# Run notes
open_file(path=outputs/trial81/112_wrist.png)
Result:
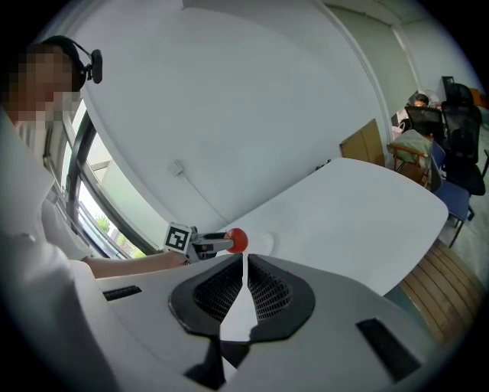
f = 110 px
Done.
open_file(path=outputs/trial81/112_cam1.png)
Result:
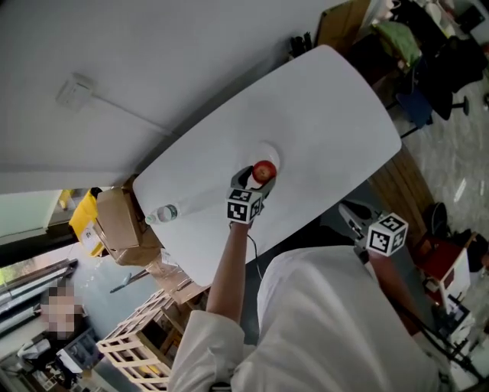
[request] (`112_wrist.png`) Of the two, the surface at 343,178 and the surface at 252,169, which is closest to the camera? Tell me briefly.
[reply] The surface at 343,178, it seems.
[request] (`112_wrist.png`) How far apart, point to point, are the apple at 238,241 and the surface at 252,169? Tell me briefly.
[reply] They're about 49.0cm apart.
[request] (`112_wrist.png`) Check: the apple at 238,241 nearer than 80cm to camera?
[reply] Yep.
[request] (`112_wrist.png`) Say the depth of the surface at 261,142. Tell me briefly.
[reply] About 64.8cm from the camera.
